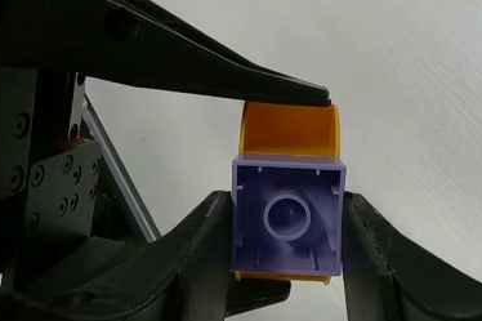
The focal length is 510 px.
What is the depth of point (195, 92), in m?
0.143
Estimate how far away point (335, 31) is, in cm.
38.6
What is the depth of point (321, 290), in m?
0.369
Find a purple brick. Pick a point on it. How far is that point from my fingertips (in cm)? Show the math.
Where the fingertips would meet: at (285, 203), depth ≈ 14.9 cm
Purple brick: at (288, 197), depth ≈ 14.1 cm
Ahead = object depth - fingertip depth = 14.1 - 14.9 = -0.8 cm
Right of the fingertips ≈ 0.1 cm
Down from the fingertips ≈ -0.3 cm
Straight-line distance = √(ahead² + right² + down²) = √((-0.8)² + 0.1² + (-0.3)²) = 0.9 cm
